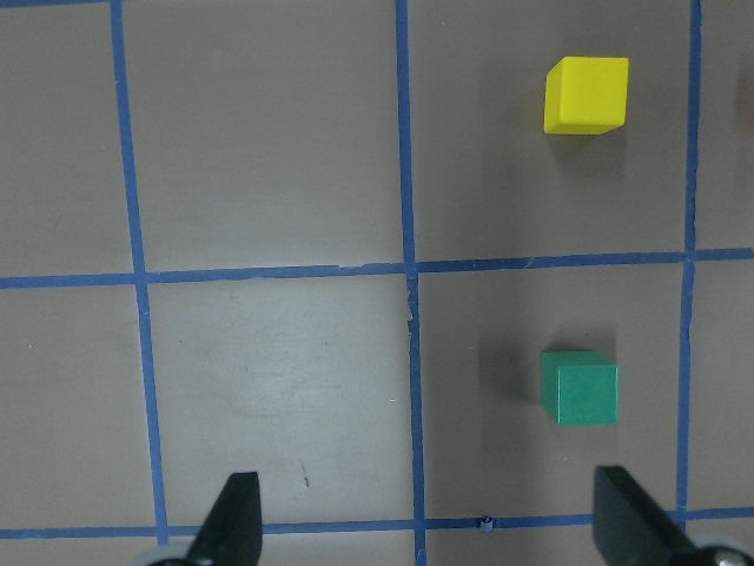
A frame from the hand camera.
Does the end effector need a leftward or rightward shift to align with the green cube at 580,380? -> right
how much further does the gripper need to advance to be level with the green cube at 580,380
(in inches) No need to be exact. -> 11
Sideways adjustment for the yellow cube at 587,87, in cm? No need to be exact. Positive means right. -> 14
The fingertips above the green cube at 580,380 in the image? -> no
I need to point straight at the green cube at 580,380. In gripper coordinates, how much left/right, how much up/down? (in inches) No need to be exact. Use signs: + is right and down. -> [6, 2]
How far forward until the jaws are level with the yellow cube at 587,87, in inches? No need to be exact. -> 11
